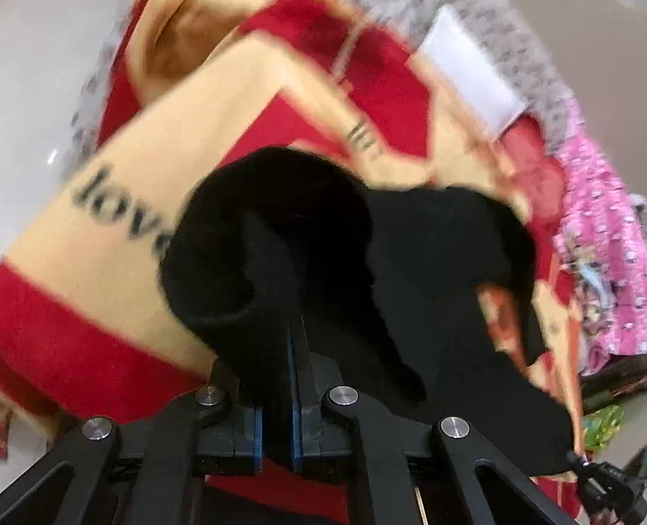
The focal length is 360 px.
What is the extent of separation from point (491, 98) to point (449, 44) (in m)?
0.202

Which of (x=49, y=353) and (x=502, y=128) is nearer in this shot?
(x=49, y=353)

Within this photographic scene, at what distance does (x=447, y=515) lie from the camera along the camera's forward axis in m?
0.056

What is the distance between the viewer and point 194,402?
7.6cm

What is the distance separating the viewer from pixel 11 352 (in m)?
0.088

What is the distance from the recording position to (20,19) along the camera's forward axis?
61.3 centimetres

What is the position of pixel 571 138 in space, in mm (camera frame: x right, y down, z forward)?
(985, -449, 1105)

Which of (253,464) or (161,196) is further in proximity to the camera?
(161,196)

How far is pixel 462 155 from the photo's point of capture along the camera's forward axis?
1.443 feet

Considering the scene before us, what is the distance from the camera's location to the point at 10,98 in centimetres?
55.3

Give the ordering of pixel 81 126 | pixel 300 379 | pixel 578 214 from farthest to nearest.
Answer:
1. pixel 578 214
2. pixel 81 126
3. pixel 300 379

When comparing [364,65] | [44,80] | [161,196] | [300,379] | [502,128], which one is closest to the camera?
[300,379]

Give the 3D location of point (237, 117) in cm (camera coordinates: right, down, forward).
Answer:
(-5.5, -9.5, 22.0)

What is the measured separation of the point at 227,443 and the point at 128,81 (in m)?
0.498

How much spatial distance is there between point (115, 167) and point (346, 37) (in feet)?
1.088

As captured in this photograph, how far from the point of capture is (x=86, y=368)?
104 millimetres

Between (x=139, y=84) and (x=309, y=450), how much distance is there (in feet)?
1.653

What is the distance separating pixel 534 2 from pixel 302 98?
4.641 feet

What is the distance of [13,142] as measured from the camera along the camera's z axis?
53.7cm

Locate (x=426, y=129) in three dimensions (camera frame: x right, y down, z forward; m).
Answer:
(0.132, -0.162, 0.417)

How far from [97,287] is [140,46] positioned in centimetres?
40.6

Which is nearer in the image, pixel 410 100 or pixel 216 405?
pixel 216 405

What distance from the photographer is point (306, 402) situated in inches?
3.13
